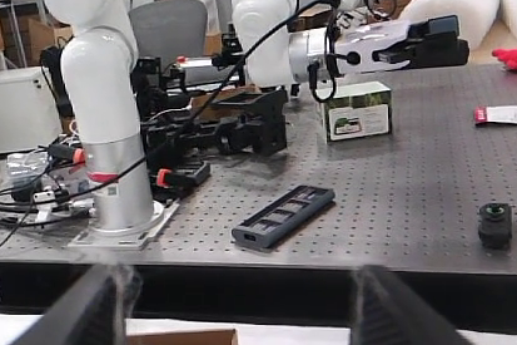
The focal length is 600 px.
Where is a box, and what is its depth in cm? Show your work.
Pixel: (359, 111)
Edges: (322, 116), (391, 105)
Size in the image = sqrt((391 - 322)^2 + (116 - 105)^2) = 70 px
Actual size: about 14.7 cm
Distance from the camera = focal length * actual size / size in the image = 600 * 14.7 / 70 = 126.0 cm
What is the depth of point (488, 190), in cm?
96.5
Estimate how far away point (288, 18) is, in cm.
83.5
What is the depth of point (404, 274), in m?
0.772
